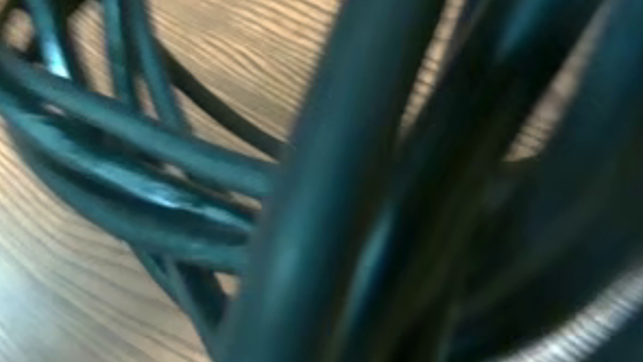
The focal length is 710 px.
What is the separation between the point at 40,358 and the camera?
1.345ft

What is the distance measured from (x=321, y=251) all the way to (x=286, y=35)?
36.3 cm

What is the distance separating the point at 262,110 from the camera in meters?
0.403

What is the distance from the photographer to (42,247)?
44.0 cm

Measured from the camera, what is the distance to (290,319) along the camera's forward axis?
2.44 inches

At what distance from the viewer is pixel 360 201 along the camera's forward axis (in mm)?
66

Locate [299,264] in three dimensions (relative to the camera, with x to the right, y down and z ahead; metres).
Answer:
(-0.002, 0.007, 0.063)

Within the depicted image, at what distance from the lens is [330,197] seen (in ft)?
0.212

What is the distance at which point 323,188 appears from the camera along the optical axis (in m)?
0.065

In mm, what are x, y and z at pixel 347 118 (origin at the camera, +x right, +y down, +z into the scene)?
(2, -6, 66)

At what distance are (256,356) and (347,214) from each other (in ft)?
0.049

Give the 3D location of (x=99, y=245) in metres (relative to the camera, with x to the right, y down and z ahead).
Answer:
(-0.137, 0.039, 0.421)

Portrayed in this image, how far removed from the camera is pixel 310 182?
6.5 centimetres

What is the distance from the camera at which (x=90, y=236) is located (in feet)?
1.396
